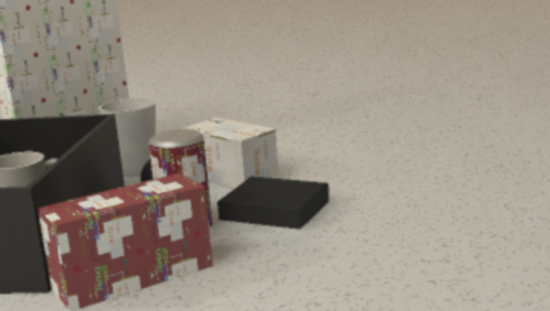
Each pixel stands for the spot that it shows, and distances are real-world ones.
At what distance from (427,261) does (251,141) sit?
33.1cm

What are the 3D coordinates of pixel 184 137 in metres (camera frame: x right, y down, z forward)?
(-0.108, -0.021, 0.920)

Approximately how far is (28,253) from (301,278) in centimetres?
28.9

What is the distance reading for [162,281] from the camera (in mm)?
829

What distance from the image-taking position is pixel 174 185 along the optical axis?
2.754 feet

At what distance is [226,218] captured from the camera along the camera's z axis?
3.227ft

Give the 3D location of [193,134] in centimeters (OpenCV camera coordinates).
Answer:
(-9.8, -2.5, 93.0)

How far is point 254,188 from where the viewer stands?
101.8 centimetres

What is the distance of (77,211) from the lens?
2.569ft

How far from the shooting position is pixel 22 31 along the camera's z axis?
1.110m

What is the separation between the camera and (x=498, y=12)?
249.8 cm

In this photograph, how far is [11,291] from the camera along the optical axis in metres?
0.825

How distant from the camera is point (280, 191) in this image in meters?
1.000

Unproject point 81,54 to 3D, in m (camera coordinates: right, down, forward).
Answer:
(-0.293, -0.154, 1.174)
